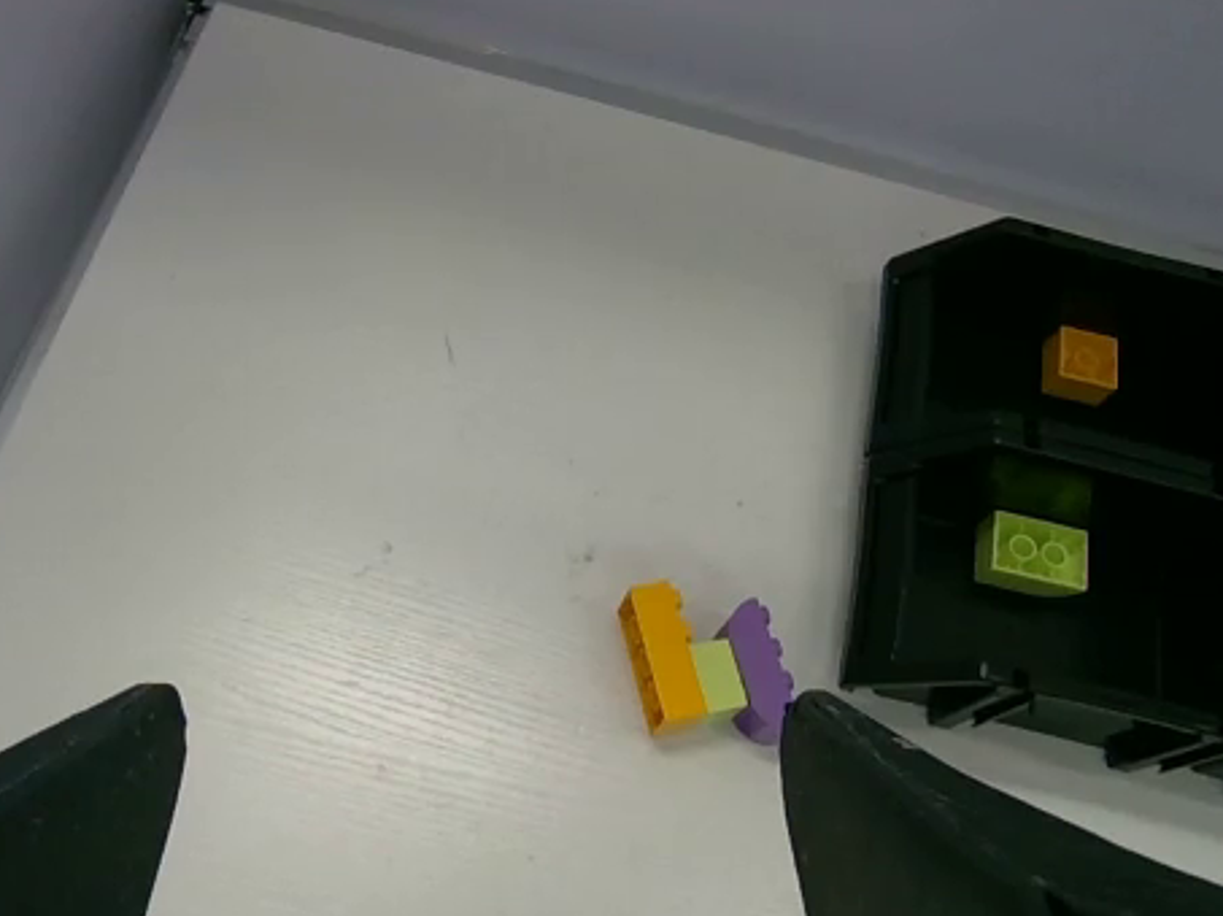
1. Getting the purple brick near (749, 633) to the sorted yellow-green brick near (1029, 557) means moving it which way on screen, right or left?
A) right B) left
A)
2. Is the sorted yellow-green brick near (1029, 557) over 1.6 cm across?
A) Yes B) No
A)
